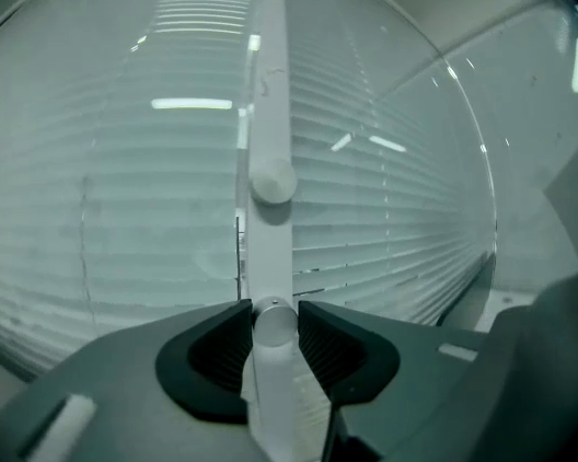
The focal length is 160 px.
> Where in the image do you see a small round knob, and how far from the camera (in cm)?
(276, 323), 9.9 cm
